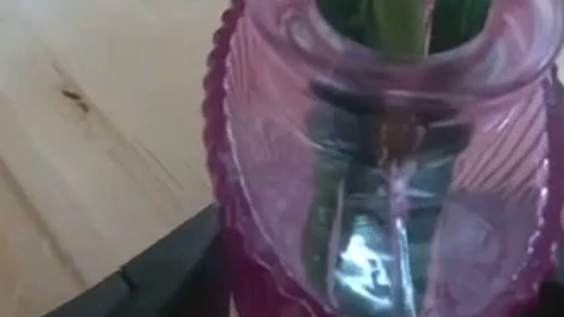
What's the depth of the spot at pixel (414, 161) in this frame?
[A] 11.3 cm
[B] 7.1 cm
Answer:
B
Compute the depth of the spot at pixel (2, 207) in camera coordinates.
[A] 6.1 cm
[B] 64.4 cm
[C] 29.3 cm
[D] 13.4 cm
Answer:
D
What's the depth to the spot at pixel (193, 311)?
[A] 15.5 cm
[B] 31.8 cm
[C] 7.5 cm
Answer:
C
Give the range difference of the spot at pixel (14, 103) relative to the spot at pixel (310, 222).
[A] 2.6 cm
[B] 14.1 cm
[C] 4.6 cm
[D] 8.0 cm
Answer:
D
